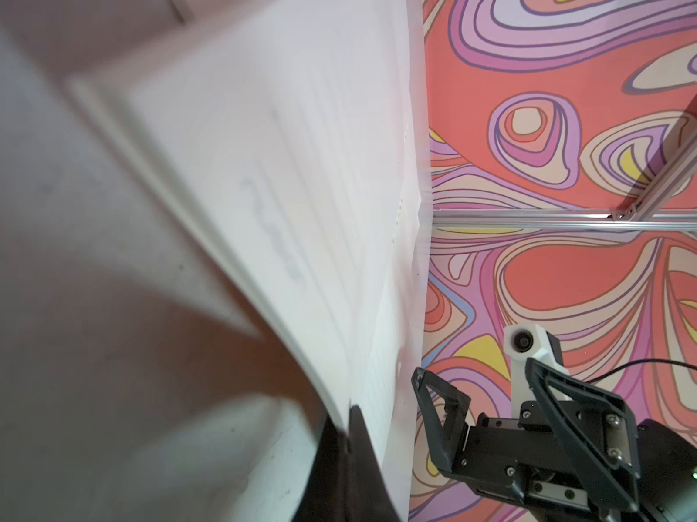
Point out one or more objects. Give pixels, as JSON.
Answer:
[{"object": "page", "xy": [282, 189]}]

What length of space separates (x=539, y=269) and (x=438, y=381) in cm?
57.1

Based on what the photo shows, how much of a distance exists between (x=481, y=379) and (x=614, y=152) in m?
0.50

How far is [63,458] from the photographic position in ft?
0.14

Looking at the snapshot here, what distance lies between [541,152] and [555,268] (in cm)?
25.5

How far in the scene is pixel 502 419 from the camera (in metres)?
0.27

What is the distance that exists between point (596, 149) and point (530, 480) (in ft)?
2.02

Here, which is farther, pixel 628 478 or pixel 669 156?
pixel 669 156

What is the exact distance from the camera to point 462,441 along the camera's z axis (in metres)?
0.27

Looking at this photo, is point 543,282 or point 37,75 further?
point 543,282

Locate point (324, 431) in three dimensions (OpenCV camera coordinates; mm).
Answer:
(-7, 44, 82)

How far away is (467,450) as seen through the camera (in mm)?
266

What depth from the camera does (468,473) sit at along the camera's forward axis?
247 millimetres

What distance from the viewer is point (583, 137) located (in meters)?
0.57

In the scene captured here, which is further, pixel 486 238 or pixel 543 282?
pixel 486 238

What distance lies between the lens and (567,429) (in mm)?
177

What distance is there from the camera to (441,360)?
669mm

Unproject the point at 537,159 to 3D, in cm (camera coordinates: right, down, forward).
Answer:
(39.7, -20.0, 62.4)
